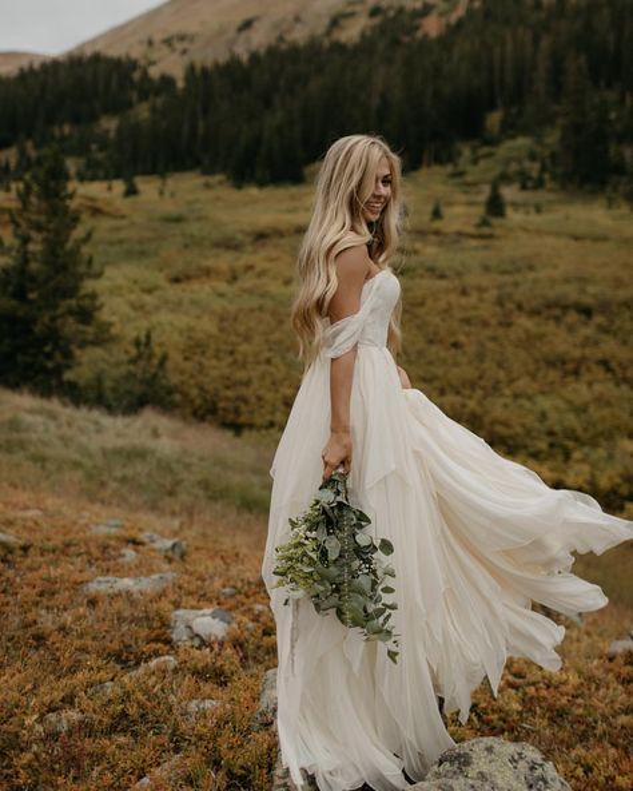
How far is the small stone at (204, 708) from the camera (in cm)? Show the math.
Endpoints: (186, 709), (219, 703)
Actual span: about 20.7 cm
Apparent span = sqrt((219 - 186)^2 + (709 - 703)^2) = 34 px
Focal length: about 620 px
Depth = focal length * actual span / apparent span = 620 * 20.7 / 34 = 377.5 cm
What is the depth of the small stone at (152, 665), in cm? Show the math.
Endpoints: (126, 675), (177, 662)
Actual span: about 35.8 cm
Apparent span = sqrt((177 - 126)^2 + (675 - 662)^2) = 53 px
Depth = focal length * actual span / apparent span = 620 * 35.8 / 53 = 418.8 cm
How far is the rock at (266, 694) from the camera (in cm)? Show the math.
Endpoints: (268, 670), (266, 726)
Actual span: about 33.4 cm
Apparent span = sqrt((268 - 266)^2 + (726 - 670)^2) = 56 px
Depth = focal length * actual span / apparent span = 620 * 33.4 / 56 = 369.8 cm
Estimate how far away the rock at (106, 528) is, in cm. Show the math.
Endpoints: (90, 527), (121, 527)
Actual span: about 35.3 cm
Apparent span = 121 - 90 = 31 px
Depth = focal length * actual span / apparent span = 620 * 35.3 / 31 = 706.0 cm
